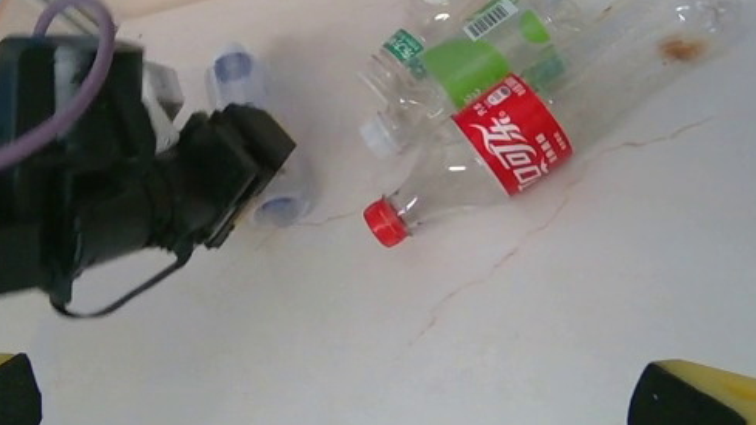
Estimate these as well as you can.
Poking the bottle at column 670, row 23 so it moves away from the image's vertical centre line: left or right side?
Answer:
Left.
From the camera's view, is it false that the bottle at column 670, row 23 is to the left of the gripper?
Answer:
Yes.
